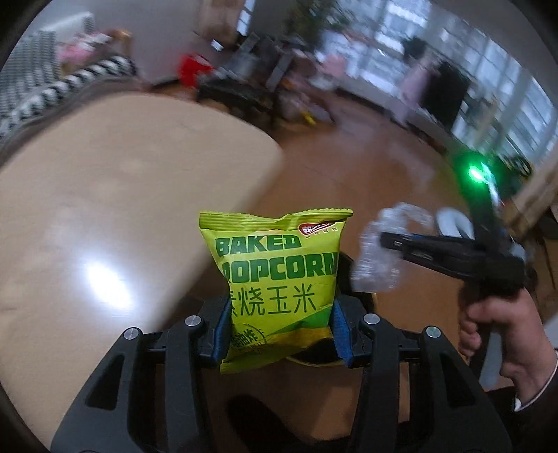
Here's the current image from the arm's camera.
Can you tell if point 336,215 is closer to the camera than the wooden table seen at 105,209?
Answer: yes
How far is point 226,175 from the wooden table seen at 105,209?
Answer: approx. 134 mm
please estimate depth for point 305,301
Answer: approx. 91 mm
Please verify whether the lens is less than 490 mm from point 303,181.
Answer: no
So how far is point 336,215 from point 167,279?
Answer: approx. 122 mm
